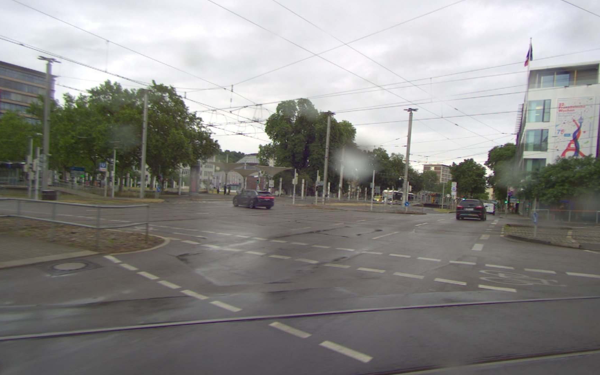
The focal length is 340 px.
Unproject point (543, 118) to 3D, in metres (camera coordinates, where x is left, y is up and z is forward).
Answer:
(-26.66, 7.27, 38.02)

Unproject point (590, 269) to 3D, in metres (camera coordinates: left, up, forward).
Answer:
(-5.81, -1.57, 6.92)

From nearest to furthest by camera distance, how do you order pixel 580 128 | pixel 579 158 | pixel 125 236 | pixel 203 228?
pixel 125 236, pixel 203 228, pixel 579 158, pixel 580 128

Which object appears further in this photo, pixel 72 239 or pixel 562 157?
pixel 562 157

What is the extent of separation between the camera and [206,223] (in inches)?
550

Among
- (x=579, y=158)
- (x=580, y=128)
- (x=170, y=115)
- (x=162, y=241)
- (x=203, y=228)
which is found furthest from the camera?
(x=170, y=115)

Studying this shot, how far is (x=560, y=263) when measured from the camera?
7.36m

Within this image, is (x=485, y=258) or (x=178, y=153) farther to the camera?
(x=178, y=153)

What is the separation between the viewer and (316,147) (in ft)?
259

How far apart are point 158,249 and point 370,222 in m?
11.2

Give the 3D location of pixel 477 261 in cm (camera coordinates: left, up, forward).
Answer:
(-390, -157, 755)

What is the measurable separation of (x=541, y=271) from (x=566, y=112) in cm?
3949

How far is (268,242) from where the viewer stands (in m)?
9.33

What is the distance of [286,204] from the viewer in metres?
35.5

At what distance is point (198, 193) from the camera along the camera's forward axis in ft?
167

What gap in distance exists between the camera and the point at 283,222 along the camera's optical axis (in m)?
16.0

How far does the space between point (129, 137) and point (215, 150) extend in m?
11.7

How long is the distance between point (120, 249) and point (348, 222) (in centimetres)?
1116

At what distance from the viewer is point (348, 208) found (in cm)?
3347

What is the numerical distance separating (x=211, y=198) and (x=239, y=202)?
16492 mm

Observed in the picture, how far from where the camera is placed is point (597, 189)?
29072 mm

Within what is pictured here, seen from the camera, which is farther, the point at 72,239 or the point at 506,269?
the point at 72,239

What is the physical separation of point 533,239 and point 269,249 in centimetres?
874
